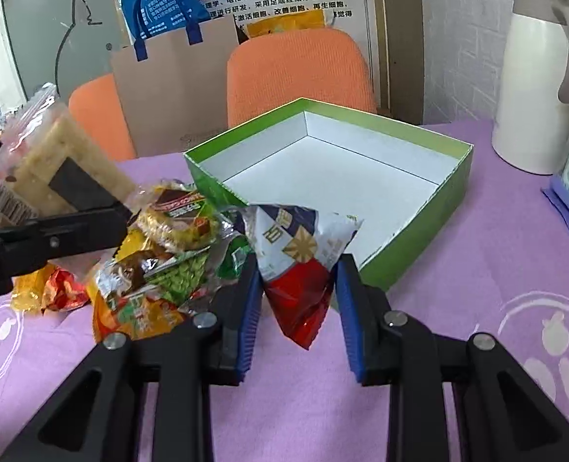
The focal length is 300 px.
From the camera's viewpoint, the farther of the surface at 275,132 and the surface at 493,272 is the surface at 275,132.
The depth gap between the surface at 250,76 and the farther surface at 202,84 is 4.0 inches.
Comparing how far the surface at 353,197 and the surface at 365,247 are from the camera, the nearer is the surface at 365,247.
